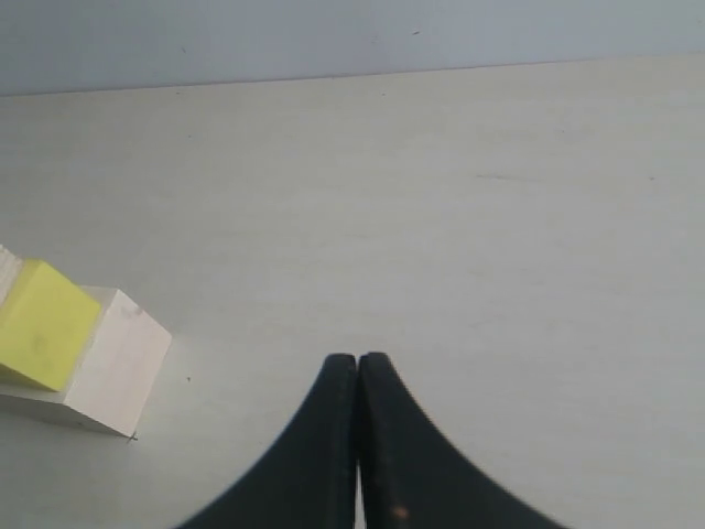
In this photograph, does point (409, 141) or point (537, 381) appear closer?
point (537, 381)

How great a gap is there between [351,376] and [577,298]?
328mm

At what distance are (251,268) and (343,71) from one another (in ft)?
0.802

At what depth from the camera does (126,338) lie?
15.07 inches

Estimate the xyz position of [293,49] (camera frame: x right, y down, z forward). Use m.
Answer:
(-0.059, -0.200, 0.564)

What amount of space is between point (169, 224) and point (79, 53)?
0.261 m

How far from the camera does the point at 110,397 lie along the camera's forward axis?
1.222ft

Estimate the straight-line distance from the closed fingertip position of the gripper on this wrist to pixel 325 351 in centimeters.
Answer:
29.0

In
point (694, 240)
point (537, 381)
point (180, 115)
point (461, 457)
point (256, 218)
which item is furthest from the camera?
point (180, 115)

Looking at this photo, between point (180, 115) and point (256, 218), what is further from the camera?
point (180, 115)

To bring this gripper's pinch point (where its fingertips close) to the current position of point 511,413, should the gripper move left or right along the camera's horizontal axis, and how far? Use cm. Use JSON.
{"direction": "right", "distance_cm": 10.3}

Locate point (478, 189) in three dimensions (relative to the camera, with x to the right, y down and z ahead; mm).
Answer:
(108, -46, 461)

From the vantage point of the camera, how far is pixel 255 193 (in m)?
0.513

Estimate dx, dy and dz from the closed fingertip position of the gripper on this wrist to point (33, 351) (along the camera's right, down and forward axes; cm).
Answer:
(-18.4, 2.8, 19.4)

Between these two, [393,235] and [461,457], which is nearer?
[461,457]

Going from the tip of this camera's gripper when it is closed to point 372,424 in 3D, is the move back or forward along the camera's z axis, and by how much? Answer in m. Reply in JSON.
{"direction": "back", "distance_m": 0.032}

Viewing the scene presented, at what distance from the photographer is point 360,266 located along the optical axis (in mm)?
442

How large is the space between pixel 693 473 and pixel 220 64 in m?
0.550

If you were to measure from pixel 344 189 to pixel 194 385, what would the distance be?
0.685 feet

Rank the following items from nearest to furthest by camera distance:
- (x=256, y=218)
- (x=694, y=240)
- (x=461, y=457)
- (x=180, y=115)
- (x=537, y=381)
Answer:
(x=461, y=457) → (x=537, y=381) → (x=694, y=240) → (x=256, y=218) → (x=180, y=115)

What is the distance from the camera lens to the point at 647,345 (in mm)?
360

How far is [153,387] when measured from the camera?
419mm

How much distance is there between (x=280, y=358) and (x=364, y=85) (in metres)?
0.303

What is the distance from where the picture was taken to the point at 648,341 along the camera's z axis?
362 millimetres

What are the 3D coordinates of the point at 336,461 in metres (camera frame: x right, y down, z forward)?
(-0.002, 0.031, 0.076)

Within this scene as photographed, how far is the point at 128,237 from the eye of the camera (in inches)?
20.26

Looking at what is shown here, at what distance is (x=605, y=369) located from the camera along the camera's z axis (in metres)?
0.357
